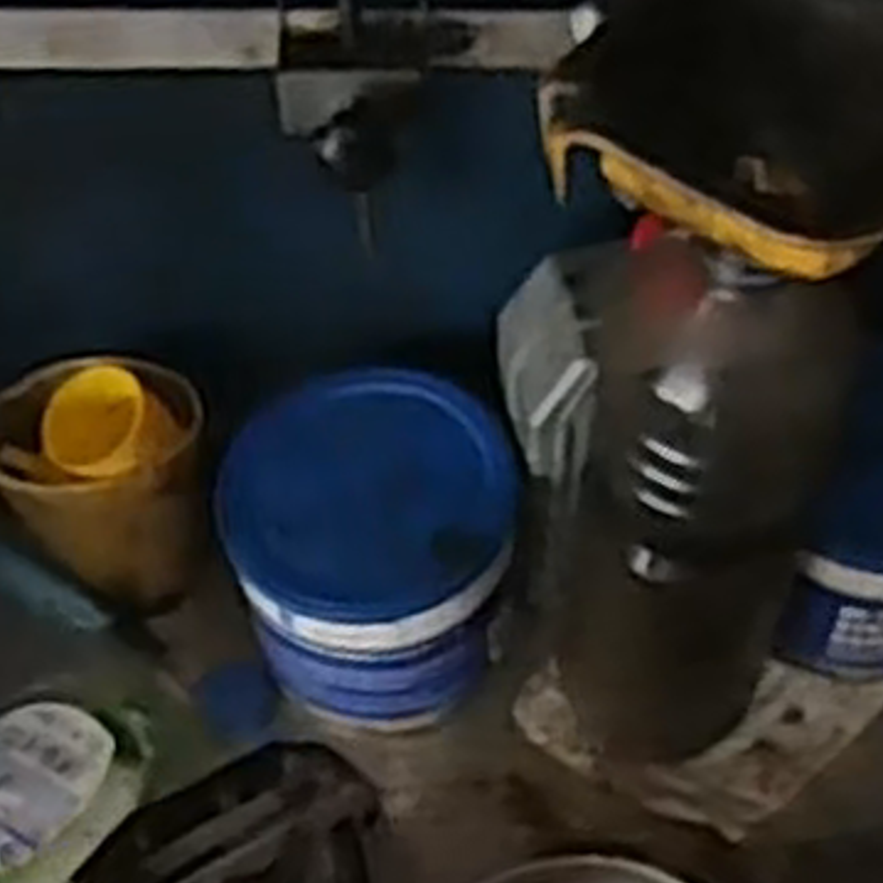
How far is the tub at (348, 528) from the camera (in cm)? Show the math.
Edges: (368, 367), (366, 728)
Real span ≈ 13.5 cm
Span in the image = √((368 - 366)² + (728 - 367)²) = 361 px
Focal length ≈ 1860 px
Depth = focal length × real span / span in the image = 1860 × 13.5 / 361 = 69.6 cm
